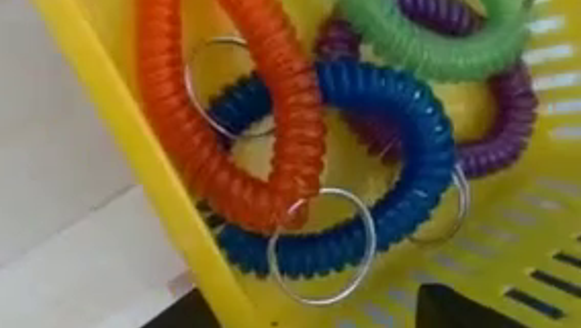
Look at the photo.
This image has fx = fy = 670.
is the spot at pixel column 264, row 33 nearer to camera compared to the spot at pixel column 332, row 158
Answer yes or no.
Yes.

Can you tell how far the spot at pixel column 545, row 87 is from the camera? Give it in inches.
7.0 in.

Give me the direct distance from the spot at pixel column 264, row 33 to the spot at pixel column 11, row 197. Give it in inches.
7.0 in.

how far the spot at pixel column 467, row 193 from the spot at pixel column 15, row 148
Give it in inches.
7.4 in.

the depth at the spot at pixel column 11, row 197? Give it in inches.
10.7 in.

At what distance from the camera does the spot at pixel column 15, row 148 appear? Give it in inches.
10.7 in.

